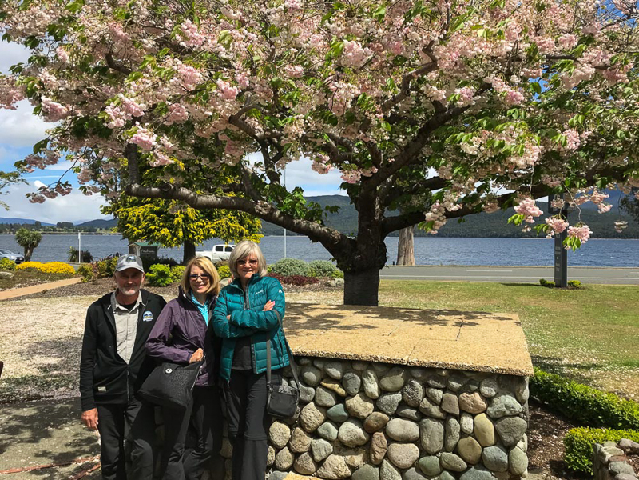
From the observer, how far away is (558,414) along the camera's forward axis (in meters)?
6.34

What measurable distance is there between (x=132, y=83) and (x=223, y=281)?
14600 millimetres

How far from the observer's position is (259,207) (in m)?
6.95

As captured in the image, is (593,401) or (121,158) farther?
(121,158)

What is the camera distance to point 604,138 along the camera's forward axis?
5789 mm

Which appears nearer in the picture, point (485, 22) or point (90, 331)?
point (90, 331)

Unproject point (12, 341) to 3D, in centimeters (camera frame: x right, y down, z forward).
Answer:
(-716, 236, 1145)

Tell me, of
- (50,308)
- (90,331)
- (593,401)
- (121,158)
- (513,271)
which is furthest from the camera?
(513,271)

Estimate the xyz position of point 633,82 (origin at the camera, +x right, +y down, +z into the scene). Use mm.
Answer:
(3702, -1863, 5793)

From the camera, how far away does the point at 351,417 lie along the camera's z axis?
14.6ft

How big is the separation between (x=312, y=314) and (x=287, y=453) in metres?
2.37

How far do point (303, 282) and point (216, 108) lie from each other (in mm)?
16083

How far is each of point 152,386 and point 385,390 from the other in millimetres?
1974

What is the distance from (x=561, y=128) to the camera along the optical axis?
5.70m

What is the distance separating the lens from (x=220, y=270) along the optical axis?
71.8ft

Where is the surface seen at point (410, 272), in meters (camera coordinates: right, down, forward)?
(5.45, 1.93, 29.22)

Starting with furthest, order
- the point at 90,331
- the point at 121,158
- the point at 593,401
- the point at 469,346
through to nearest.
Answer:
the point at 121,158 > the point at 593,401 > the point at 469,346 > the point at 90,331

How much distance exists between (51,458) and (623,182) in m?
7.12

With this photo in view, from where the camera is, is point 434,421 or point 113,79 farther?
point 113,79

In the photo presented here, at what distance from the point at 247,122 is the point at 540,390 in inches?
206

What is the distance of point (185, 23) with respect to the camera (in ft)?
17.4

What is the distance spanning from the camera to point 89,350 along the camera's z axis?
3.81m

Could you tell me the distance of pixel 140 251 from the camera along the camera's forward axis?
27859 mm
